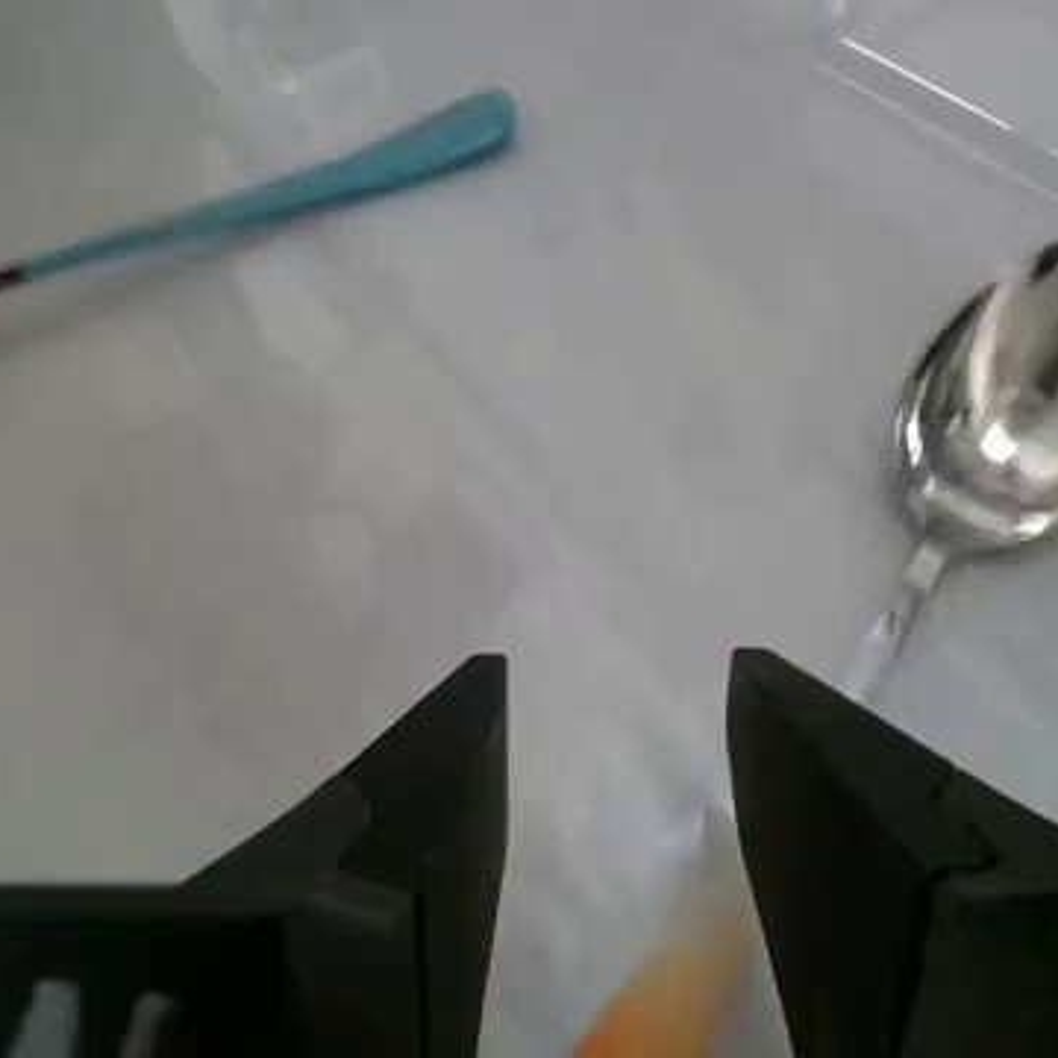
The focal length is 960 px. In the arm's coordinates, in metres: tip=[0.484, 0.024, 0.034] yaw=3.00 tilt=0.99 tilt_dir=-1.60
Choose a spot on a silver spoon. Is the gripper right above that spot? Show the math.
Silver spoon: at (1021, 398)
Spot straight below the gripper: (620, 783)
Error right in the picture: about 0.065 m
Error up in the picture: about 0.052 m
Picture right, in the arm's axes = (cos(yaw), sin(yaw)) = (cos(3.00), sin(3.00)) = (-0.990, 0.141)
Picture up, in the arm's axes = (-sin(yaw), cos(yaw)) = (-0.141, -0.990)
Move = error right * picture right + error up * picture up = 0.065 * (-0.990, 0.141) + 0.052 * (-0.141, -0.990) = (-0.072, -0.042) m
New position = tip + move = (0.484, 0.024) + (-0.072, -0.042) = (0.412, -0.018) m
Distance to move = sqrt((-0.072)^2 + (-0.042)^2) = 0.083 m
Lined up (within 0.02 m)? 0.083 >= 0.02, so no
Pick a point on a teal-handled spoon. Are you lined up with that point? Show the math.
Teal-handled spoon: at (66, 263)
Spot straight below the gripper: (620, 783)
Error right in the picture: about -0.113 m
Error up in the picture: about 0.121 m
Picture right, in the arm's axes = (cos(yaw), sin(yaw)) = (cos(3.00), sin(3.00)) = (-0.990, 0.141)
Picture up, in the arm's axes = (-sin(yaw), cos(yaw)) = (-0.141, -0.990)
Move = error right * picture right + error up * picture up = -0.113 * (-0.990, 0.141) + 0.121 * (-0.141, -0.990) = (0.095, -0.136) m
New position = tip + move = (0.484, 0.024) + (0.095, -0.136) = (0.579, -0.112) m
Distance to move = sqrt(0.095^2 + (-0.136)^2) = 0.166 m
Lined up (within 0.02 m)? 0.166 >= 0.02, so no
